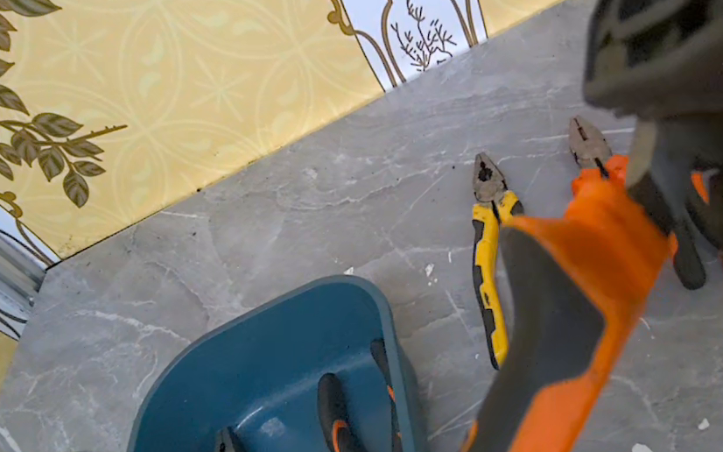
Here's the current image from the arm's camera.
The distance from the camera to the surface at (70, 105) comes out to 64.6 centimetres.
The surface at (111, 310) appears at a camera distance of 58.8 centimetres.
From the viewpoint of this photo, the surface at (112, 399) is 48.9 centimetres away.
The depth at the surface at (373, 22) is 61.5 centimetres.
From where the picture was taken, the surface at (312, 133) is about 63.8 centimetres away.
